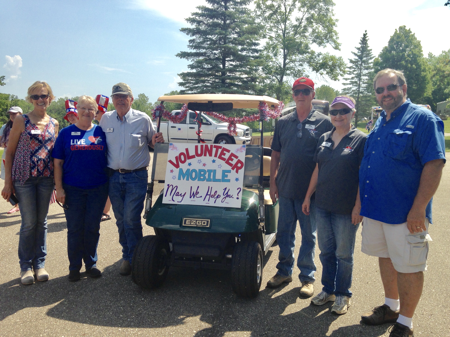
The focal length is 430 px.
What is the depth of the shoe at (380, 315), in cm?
320.8
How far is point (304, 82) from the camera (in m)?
3.465
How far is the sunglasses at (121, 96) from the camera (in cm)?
380.0
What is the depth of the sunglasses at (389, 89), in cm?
280.0
